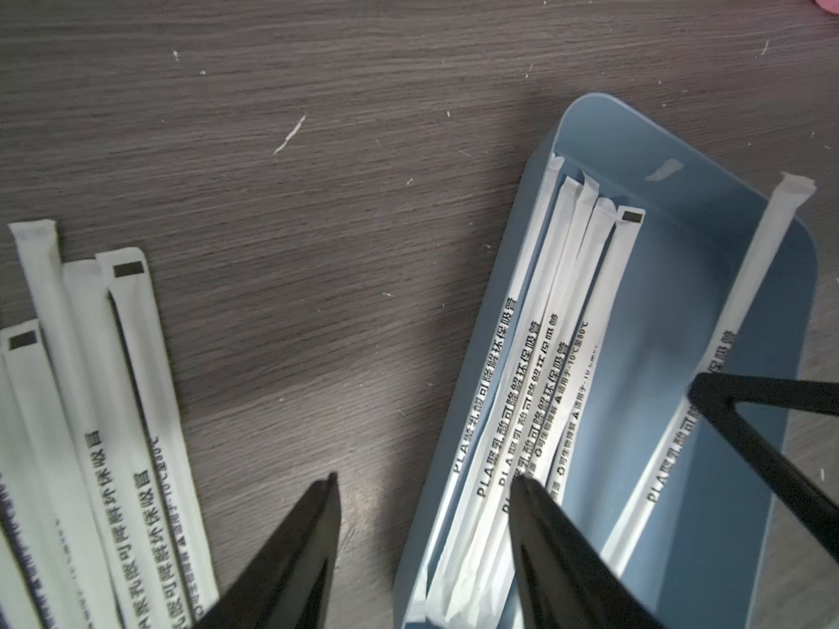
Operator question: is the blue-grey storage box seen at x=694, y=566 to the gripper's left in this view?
No.
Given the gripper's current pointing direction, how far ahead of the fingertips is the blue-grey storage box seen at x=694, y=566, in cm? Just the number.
5.6
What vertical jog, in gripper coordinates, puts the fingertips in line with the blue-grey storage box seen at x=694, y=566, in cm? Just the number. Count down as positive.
13.3
